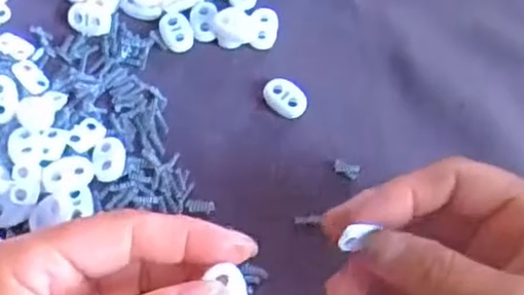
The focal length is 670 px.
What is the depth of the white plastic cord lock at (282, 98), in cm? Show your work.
Opposite edges: (266, 82), (303, 113)
Actual size ≈ 2.4 cm
Apparent size = √((303 − 266)² + (113 − 82)²) = 48 px
Depth = focal length × actual size ÷ apparent size = 670 × 2.4 ÷ 48 = 33.5 cm
